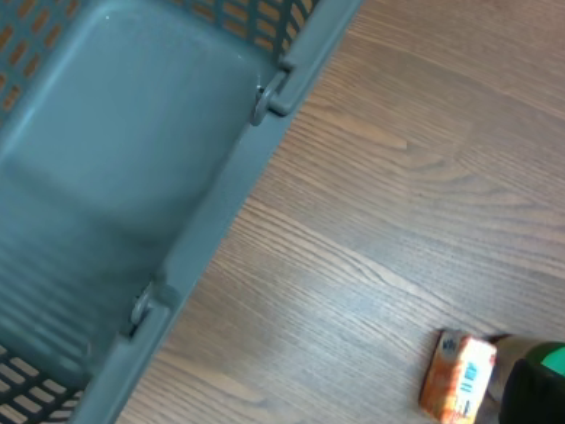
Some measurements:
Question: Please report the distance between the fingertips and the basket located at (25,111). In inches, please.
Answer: 17.3

